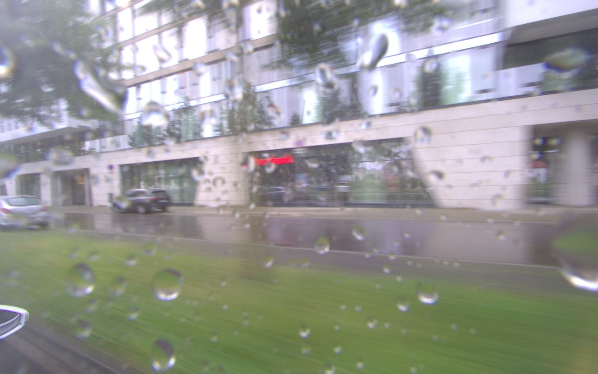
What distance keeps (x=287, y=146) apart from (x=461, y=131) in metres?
9.38

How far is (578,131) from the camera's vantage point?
12.8 m

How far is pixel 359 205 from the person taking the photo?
55.2 feet

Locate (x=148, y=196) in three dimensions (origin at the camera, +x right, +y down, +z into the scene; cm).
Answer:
(-922, 22, 1869)

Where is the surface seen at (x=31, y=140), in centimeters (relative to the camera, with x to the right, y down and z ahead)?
(-2982, -557, 3405)

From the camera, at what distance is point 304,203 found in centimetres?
2247

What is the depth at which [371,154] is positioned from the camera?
16.8 metres

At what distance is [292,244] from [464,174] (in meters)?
10.0

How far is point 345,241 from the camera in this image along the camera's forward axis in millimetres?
8374

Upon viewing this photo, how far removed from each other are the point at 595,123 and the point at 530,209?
4.29 m

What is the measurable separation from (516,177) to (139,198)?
65.5 ft

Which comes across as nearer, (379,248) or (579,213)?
(379,248)

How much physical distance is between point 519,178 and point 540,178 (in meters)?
2.69

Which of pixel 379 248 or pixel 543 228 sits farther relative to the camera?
pixel 543 228

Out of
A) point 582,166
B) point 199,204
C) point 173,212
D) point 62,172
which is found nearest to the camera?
point 582,166

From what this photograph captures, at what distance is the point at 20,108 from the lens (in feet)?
32.7

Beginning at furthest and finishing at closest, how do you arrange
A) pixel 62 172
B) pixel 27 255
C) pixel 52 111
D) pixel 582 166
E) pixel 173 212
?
pixel 62 172, pixel 173 212, pixel 582 166, pixel 52 111, pixel 27 255

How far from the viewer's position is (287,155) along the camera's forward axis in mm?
18609

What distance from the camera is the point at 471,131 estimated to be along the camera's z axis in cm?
1397

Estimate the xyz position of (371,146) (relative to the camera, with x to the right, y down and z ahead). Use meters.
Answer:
(3.92, -2.44, 16.73)

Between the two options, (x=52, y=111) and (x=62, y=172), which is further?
(x=62, y=172)

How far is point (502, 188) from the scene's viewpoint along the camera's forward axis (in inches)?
529

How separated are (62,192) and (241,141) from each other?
3905 cm
